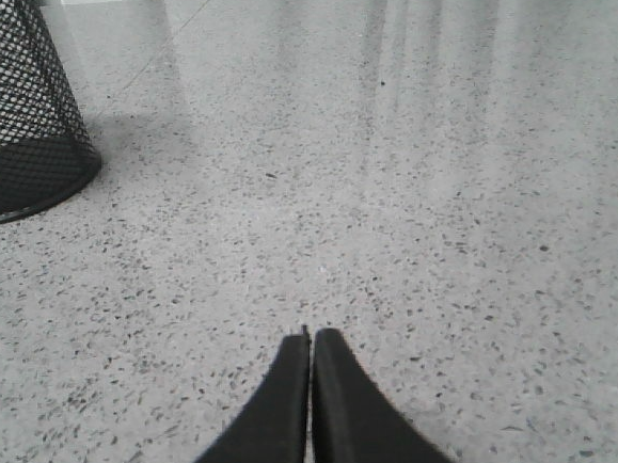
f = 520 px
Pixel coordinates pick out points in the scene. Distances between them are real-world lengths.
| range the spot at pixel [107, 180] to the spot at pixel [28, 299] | 85 millimetres |
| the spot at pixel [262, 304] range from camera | 190 millimetres |
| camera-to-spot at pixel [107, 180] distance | 272 millimetres |
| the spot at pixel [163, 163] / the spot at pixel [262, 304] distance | 126 millimetres |
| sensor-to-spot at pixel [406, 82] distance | 337 millimetres |
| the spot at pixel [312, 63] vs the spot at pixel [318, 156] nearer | the spot at pixel [318, 156] |
